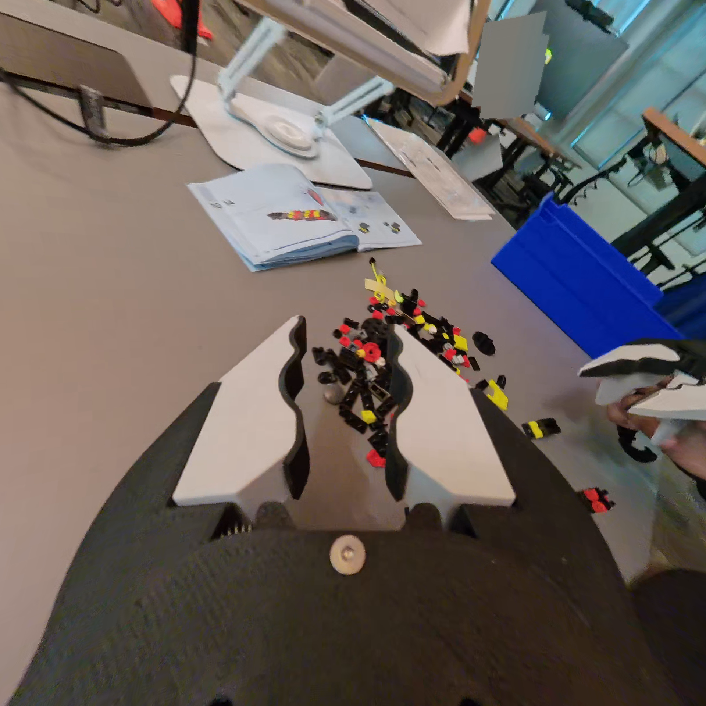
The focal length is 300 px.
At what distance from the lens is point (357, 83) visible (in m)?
2.235

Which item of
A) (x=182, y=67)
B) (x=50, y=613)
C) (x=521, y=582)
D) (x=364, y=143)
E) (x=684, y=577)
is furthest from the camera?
(x=364, y=143)

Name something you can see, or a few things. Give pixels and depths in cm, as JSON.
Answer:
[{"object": "small black-and-yellow assembly", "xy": [540, 428], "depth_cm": 29.7}, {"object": "blue bin", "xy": [573, 275], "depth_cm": 44.2}, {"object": "grey table", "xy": [114, 343], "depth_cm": 16.2}, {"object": "open instruction booklet", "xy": [298, 217], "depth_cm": 27.5}]

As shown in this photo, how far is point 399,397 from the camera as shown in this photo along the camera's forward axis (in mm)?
111

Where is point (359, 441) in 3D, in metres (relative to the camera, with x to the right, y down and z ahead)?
(0.004, 0.060, 0.201)

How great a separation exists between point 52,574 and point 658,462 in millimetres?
604

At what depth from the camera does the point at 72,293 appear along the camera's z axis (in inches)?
6.50

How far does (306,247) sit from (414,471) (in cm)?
23.7

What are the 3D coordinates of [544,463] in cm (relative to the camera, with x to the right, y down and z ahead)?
(4.5, 2.6, 7.0)

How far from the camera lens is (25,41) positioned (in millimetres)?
254

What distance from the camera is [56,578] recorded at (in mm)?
110

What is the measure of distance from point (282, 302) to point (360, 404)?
10.1cm

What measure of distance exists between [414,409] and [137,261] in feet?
0.683

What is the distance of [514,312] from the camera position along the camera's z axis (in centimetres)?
44.0

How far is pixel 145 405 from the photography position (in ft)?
0.503

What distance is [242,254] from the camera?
0.778ft

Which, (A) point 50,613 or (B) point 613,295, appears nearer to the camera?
(A) point 50,613

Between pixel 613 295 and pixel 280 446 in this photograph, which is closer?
pixel 280 446
